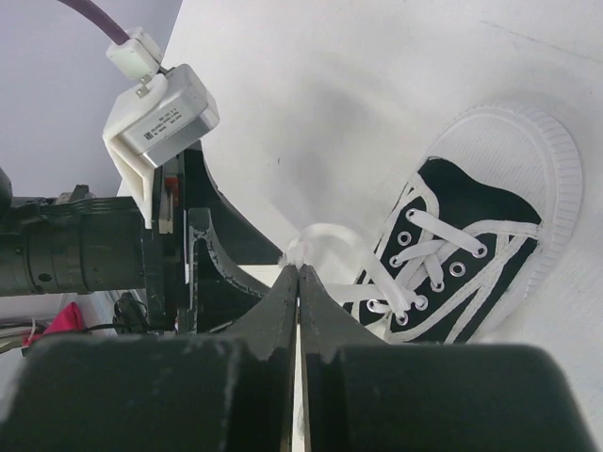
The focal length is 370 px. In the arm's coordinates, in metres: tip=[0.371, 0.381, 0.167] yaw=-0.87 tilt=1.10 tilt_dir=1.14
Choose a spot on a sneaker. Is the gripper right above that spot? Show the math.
Sneaker: pixel (480, 223)
Where the gripper would land: (390, 267)
Gap right in the picture ~ 0.043 m
Gap up in the picture ~ 0.025 m
Picture right, in the arm's axes = (cos(yaw), sin(yaw)) = (cos(-0.87), sin(-0.87)) = (0.645, -0.764)
Picture up, in the arm's axes = (-sin(yaw), cos(yaw)) = (0.764, 0.645)
Move = gap right * picture right + gap up * picture up = 0.043 * (0.645, -0.764) + 0.025 * (0.764, 0.645) = (0.047, -0.017) m
New position = tip + move = (0.371, 0.381) + (0.047, -0.017) = (0.418, 0.364) m
Distance to move = sqrt(0.047**2 + (-0.017)**2) = 0.050 m
Lined up (within 0.02 m)? 0.050 >= 0.02, so no
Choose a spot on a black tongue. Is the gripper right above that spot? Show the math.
Black tongue: pixel (467, 201)
Where the gripper would land: (390, 267)
Gap right in the picture ~ 0.036 m
Gap up in the picture ~ 0.038 m
Picture right, in the arm's axes = (cos(yaw), sin(yaw)) = (cos(-0.87), sin(-0.87)) = (0.645, -0.764)
Picture up, in the arm's axes = (-sin(yaw), cos(yaw)) = (0.764, 0.645)
Move = gap right * picture right + gap up * picture up = 0.036 * (0.645, -0.764) + 0.038 * (0.764, 0.645) = (0.052, -0.003) m
New position = tip + move = (0.371, 0.381) + (0.052, -0.003) = (0.423, 0.378) m
Distance to move = sqrt(0.052**2 + (-0.003)**2) = 0.052 m
Lined up (within 0.02 m)? 0.052 >= 0.02, so no
